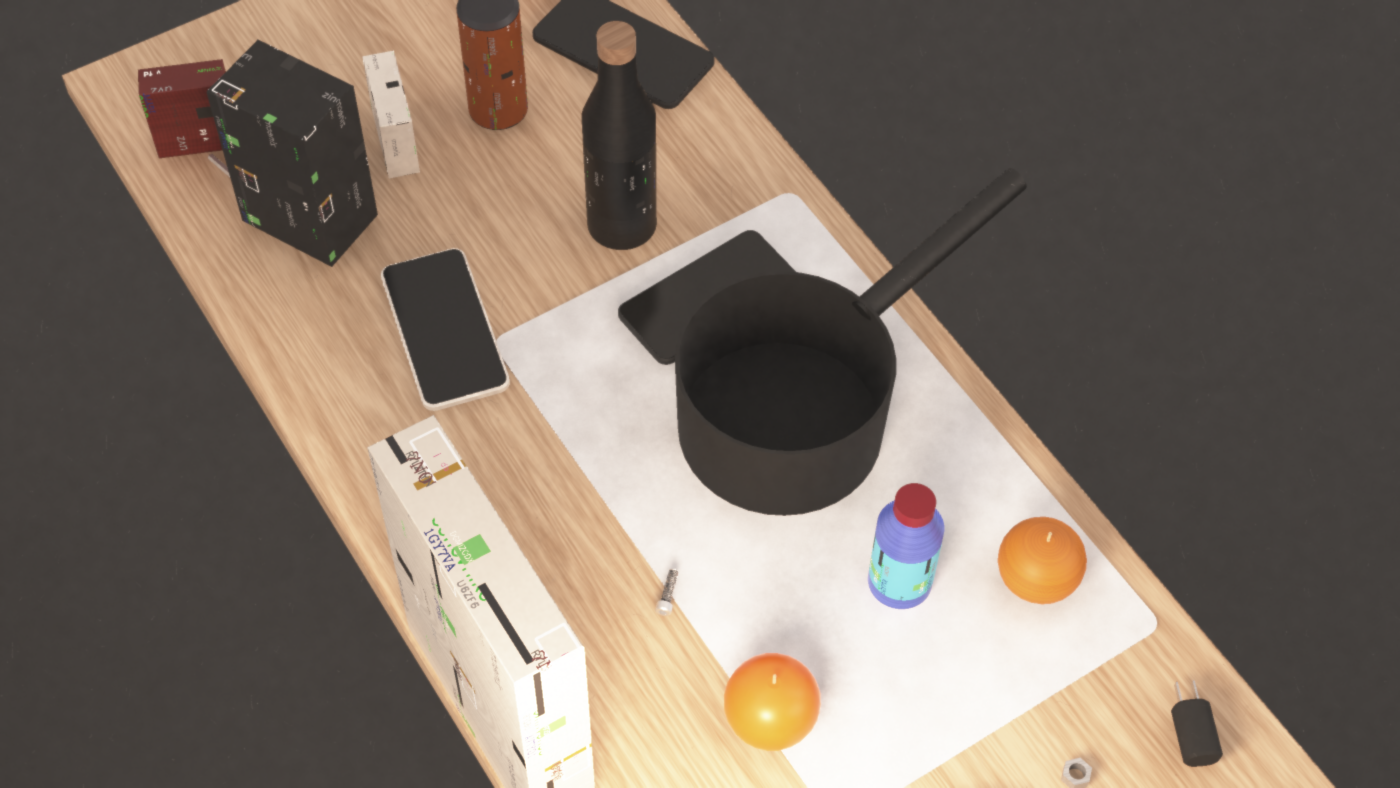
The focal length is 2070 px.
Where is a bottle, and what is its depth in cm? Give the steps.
Position in the image: (906, 548)
Endpoints: (874, 539), (939, 552)
Span in the image = √((939 - 874)² + (552 - 539)²) = 66 px
True span ≈ 4.8 cm
Distance = focal length × true span / span in the image = 2070 × 4.8 / 66 = 150.5 cm
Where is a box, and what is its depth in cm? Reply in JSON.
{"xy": [483, 614], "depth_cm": 127.7}
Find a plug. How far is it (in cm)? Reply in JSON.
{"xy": [1196, 730], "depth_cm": 149.4}
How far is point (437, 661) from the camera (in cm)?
150.3
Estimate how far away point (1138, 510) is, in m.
2.688
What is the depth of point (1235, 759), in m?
1.509
